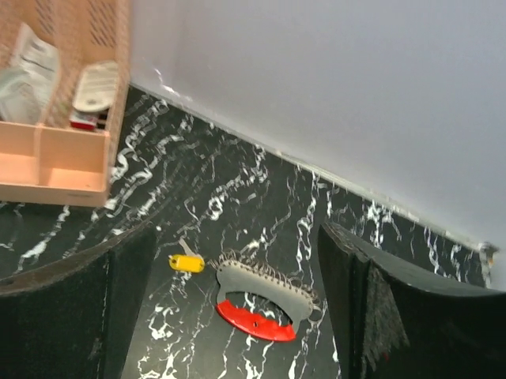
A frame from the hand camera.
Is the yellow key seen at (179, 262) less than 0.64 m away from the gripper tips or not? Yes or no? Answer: Yes
